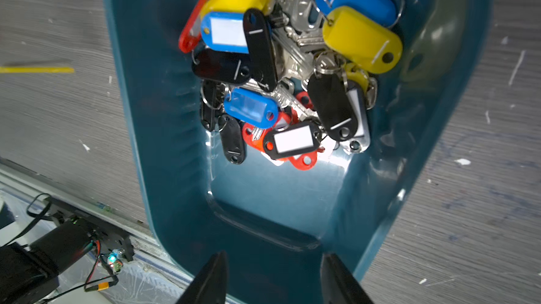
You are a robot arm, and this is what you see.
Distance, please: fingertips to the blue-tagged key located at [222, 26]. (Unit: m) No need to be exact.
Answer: About 0.13 m.
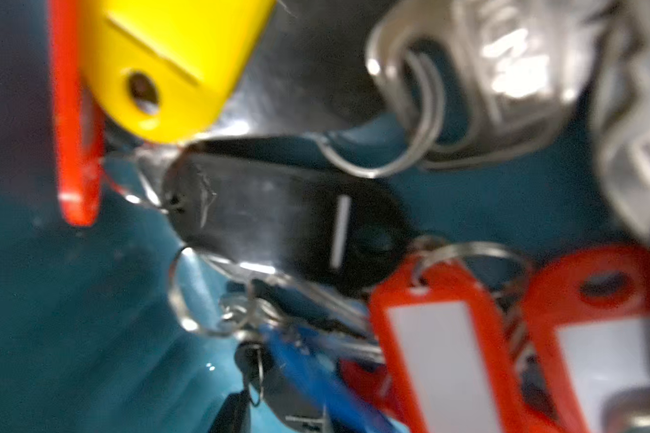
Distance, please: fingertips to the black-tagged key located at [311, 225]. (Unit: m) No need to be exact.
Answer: About 0.06 m.
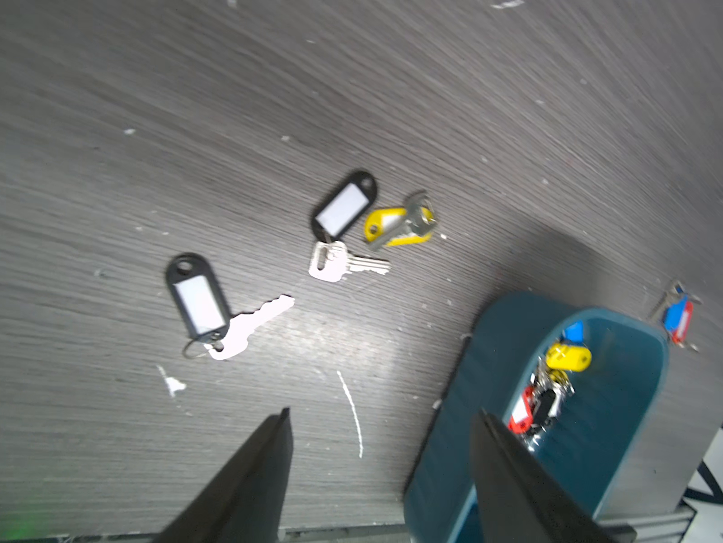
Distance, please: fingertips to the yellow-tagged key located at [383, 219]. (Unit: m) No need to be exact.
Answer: About 0.12 m.
